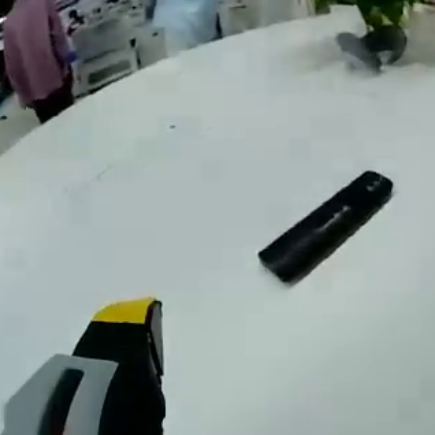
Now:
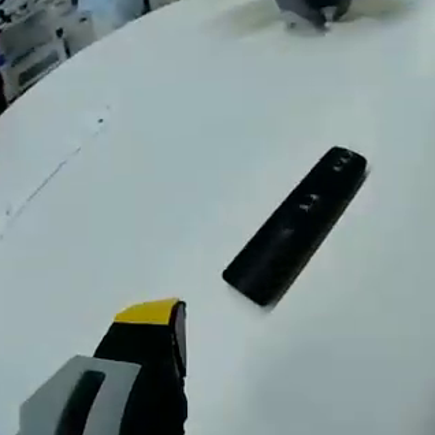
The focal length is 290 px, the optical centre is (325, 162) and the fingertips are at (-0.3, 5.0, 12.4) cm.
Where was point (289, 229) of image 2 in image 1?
[319, 228]
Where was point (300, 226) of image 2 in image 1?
[329, 227]
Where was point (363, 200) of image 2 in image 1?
[386, 215]
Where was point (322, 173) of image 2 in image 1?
[354, 190]
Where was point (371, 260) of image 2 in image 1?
[383, 264]
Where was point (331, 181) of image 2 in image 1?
[362, 197]
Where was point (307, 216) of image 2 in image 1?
[335, 221]
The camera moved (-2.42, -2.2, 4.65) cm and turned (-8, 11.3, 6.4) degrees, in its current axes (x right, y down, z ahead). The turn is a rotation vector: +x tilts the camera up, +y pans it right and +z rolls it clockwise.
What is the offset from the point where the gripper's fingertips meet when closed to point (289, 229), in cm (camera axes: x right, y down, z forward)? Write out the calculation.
In image 1: (319, 228)
Lens distortion: small
Without the rotation = (319, 228) rotated by (8, -11.3, -6.4) degrees = (267, 191)
Disparity in y = 191 - 229 = -38 px
Pixels from centre = 191 - 162 = 29 px
Depth = (focal length * move down - pixels from centre * move ahead) / disparity = (290 * (-2.2) - 29 * 4.65) / (-38) = (-638 - 134.85) / (-38) = -772.85 / (-38) = 20.3 cm
Right of the camera ~ -2.6 cm
Down from the camera ~ 4.9 cm
Offset = (right, down, depth) - fingertips = (-2.6, 4.9, 20.3) - (-0.3, 5.0, 12.4) = (-2.3, -0.1, 7.9) cm
Would closing now pinch that exact spot? no
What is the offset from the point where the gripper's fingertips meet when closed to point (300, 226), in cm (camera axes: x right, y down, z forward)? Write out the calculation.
In image 1: (329, 227)
Lens distortion: small
Without the rotation = (329, 227) rotated by (8, -11.3, -6.4) degrees = (277, 188)
Disparity in y = 188 - 226 = -38 px
Pixels from centre = 188 - 162 = 26 px
Depth = (focal length * move down - pixels from centre * move ahead) / disparity = (290 * (-2.2) - 26 * 4.65) / (-38) = (-638 - 120.9) / (-38) = -758.9 / (-38) = 20.0 cm
Right of the camera = (x - centre x) * depth / focal length = (300 - 325) * 20.0 / 290 = -1.7 cm
Down from the camera = (y - centre y) * depth / focal length = (226 - 162) * 20.0 / 290 = 4.4 cm
Offset = (right, down, depth) - fingertips = (-1.7, 4.4, 20.0) - (-0.3, 5.0, 12.4) = (-1.4, -0.6, 7.6) cm
Would closing now pinch that exact spot? no
